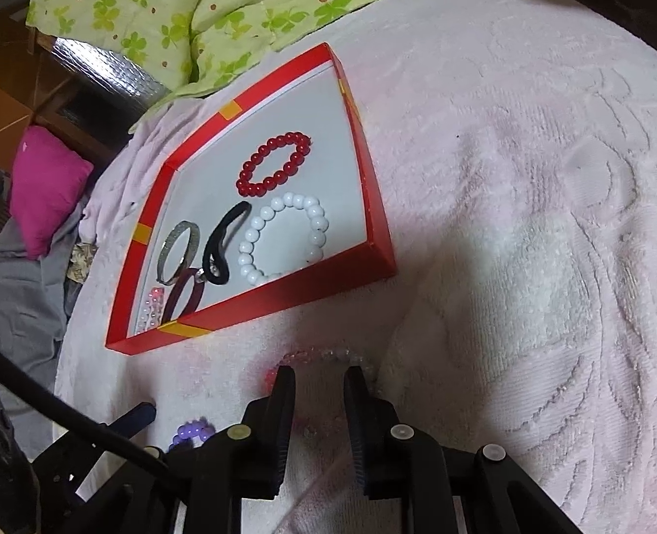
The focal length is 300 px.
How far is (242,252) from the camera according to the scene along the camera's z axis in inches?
7.56

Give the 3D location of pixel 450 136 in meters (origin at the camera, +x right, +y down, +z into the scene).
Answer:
(0.075, -0.081, 0.163)

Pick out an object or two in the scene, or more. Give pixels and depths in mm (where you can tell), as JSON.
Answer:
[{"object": "red tray", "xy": [261, 303], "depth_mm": 152}, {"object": "magenta cushion", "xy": [48, 190]}]

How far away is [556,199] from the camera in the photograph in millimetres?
110

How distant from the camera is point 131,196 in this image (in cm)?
54.0

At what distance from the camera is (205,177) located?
29.4cm

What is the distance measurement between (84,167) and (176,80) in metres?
0.368

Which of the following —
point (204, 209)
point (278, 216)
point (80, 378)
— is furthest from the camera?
point (80, 378)

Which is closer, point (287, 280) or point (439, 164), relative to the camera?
point (287, 280)

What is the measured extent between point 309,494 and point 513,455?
0.292ft

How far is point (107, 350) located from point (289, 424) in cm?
34.5

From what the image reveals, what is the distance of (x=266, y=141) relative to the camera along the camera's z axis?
25.5cm

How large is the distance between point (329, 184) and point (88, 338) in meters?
0.453

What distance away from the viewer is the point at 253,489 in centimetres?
6.1

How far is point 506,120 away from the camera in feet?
0.477

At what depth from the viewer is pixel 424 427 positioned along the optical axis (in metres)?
0.099

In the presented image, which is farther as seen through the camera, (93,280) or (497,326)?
(93,280)

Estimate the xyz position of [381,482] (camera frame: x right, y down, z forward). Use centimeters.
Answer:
(1.4, 5.4, 6.1)
